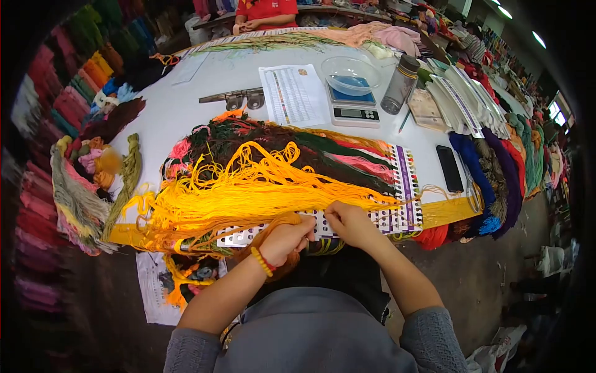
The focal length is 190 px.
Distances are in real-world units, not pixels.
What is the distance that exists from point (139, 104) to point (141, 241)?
0.693 metres

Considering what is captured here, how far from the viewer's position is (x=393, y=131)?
0.514m

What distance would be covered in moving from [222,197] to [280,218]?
140 mm

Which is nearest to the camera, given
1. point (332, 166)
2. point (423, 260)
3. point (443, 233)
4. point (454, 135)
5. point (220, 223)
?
point (220, 223)

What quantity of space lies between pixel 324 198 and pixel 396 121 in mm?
397

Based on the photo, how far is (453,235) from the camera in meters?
0.641

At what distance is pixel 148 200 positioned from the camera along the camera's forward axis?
1.459 feet

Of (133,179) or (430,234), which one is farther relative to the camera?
(430,234)

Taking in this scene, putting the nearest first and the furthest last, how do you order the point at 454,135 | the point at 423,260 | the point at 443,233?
the point at 454,135, the point at 443,233, the point at 423,260

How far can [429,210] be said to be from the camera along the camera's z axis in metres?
0.419

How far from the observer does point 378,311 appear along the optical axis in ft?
1.231

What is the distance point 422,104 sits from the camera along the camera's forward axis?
530 millimetres

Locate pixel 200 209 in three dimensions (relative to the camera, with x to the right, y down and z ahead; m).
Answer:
(-0.204, 0.036, 0.393)

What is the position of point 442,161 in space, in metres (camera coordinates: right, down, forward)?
(0.491, -0.104, 0.470)

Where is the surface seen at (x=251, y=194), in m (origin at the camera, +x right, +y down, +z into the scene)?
(-0.083, 0.001, 0.393)

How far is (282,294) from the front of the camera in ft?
1.335

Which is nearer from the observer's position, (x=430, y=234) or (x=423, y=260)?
(x=430, y=234)

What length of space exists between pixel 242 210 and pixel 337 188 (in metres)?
0.207

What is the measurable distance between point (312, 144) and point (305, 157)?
4.6 centimetres

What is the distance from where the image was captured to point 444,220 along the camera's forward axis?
404mm

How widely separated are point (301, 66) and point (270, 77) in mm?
139

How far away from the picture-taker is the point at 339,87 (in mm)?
522

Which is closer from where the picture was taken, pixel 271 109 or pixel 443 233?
pixel 271 109
